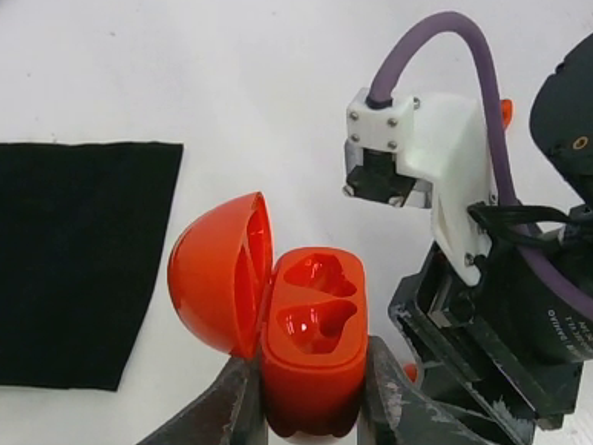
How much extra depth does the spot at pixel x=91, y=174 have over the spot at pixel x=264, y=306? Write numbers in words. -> two hundred seventy-three millimetres
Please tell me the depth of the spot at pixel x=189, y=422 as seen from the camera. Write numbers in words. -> ninety millimetres
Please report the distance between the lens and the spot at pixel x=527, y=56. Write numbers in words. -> five hundred twenty-six millimetres
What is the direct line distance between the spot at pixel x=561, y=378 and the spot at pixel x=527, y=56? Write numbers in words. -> three hundred sixty millimetres
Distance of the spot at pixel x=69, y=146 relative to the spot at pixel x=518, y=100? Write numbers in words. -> three hundred forty-eight millimetres
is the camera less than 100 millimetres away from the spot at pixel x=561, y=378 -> no
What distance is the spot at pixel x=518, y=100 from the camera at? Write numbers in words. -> four hundred ninety-four millimetres
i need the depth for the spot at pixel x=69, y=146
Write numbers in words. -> four hundred six millimetres
